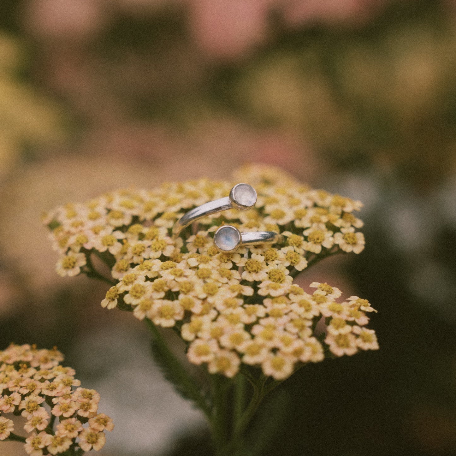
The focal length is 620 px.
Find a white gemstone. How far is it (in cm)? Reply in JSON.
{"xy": [227, 238], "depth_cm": 12.1}
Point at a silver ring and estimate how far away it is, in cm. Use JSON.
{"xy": [230, 202], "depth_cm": 12.1}
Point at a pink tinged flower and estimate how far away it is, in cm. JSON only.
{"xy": [278, 366], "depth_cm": 10.3}
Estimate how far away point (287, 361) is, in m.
0.103
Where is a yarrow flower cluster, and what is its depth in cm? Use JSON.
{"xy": [223, 281], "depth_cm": 11.5}
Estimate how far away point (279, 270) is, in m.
0.119
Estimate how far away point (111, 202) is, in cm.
14.0
